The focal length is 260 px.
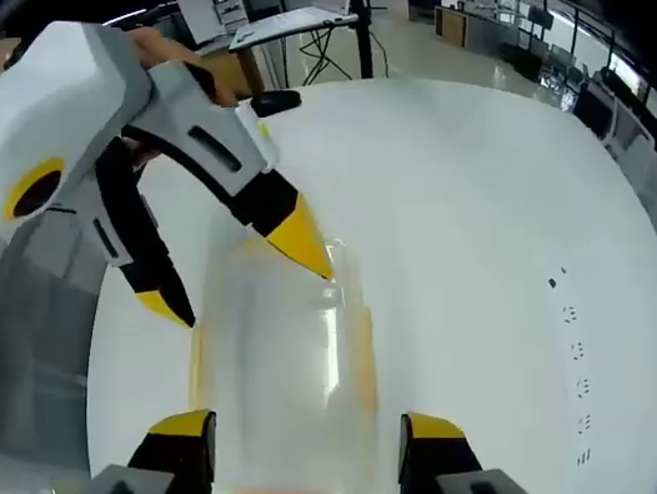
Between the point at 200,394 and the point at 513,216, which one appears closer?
the point at 200,394

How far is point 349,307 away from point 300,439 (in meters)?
0.123

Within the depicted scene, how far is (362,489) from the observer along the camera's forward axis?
14.1cm

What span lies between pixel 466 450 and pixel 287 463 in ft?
0.539

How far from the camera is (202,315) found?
0.237 meters

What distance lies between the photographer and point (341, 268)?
9.83 inches

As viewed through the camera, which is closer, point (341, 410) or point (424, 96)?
point (341, 410)

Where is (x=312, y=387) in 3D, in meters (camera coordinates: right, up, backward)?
(-0.011, -0.114, -0.193)

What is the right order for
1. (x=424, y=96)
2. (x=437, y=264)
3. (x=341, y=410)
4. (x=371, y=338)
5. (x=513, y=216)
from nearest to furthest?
(x=341, y=410)
(x=371, y=338)
(x=437, y=264)
(x=513, y=216)
(x=424, y=96)

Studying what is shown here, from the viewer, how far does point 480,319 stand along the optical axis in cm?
20.8

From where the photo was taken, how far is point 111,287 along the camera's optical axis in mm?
273

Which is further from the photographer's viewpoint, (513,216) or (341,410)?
(513,216)

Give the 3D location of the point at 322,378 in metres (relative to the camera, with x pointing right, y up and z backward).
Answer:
(-0.003, -0.107, -0.196)

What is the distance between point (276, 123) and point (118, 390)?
1.498 feet

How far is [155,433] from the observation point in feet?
0.200

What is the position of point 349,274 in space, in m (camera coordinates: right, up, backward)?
(0.019, -0.026, -0.245)

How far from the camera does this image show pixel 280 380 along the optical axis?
0.198 metres

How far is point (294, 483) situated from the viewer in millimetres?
147

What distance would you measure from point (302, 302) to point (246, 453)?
148 millimetres

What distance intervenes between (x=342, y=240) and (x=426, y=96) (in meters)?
0.381

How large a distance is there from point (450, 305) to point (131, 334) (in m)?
0.345

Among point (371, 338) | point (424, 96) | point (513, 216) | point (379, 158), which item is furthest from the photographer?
point (424, 96)

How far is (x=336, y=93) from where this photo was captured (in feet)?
1.493
